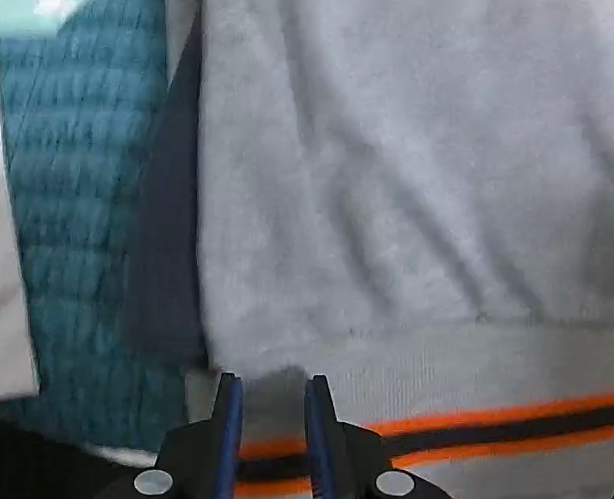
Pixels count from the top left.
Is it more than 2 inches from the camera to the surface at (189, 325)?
yes
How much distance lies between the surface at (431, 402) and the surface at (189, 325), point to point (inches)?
My estimate is 3 inches.
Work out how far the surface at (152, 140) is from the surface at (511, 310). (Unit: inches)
Around 5 inches.
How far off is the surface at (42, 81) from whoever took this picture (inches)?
Maybe 6 inches.
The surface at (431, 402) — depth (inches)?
Around 5 inches.
